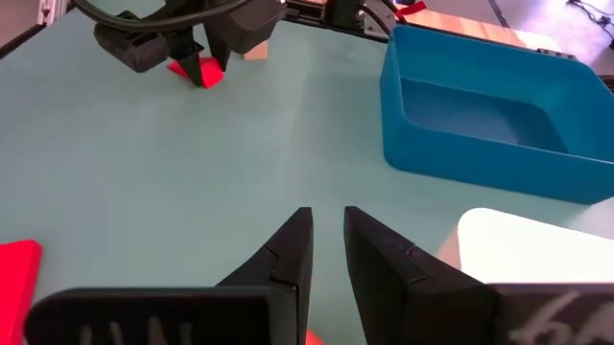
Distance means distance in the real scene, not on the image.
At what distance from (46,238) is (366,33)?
454 millimetres

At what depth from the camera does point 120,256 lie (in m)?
0.23

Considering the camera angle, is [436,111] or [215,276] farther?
[436,111]

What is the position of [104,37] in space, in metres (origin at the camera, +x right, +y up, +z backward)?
(-0.158, 0.105, -0.244)

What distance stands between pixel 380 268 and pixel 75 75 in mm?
401

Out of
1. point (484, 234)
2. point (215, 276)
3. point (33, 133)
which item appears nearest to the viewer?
point (484, 234)

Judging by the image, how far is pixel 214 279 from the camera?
227mm

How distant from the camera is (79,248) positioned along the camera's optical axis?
22.7cm

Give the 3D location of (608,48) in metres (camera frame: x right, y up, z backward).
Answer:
(2.426, 0.967, -2.458)

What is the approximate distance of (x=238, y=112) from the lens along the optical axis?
338 millimetres

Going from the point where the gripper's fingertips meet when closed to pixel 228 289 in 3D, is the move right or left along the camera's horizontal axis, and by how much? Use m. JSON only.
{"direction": "left", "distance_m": 0.019}

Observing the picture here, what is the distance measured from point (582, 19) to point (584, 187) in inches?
141.71

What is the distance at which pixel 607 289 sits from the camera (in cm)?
3.5

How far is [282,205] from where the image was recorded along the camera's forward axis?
0.899 ft

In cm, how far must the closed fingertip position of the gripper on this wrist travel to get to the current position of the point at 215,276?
15.4

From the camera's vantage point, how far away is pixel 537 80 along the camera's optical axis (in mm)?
406

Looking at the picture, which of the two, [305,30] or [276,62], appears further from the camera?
[305,30]

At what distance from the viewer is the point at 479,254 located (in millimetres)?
190

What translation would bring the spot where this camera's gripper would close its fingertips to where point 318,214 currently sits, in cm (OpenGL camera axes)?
(0.2, -2.0, -16.4)

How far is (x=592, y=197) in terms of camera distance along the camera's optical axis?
0.31 m

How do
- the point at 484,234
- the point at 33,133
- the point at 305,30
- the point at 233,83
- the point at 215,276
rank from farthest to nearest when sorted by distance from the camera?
the point at 305,30 > the point at 233,83 > the point at 33,133 > the point at 215,276 > the point at 484,234

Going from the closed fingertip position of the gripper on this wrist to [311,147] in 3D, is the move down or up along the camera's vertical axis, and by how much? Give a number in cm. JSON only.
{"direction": "up", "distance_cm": 4.2}

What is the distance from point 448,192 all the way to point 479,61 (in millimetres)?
203

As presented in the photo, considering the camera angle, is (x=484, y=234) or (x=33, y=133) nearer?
(x=484, y=234)

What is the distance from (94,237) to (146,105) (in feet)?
0.49

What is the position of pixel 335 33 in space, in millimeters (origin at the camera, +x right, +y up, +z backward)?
(47, 209, -474)

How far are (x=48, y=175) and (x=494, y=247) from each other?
34.7cm
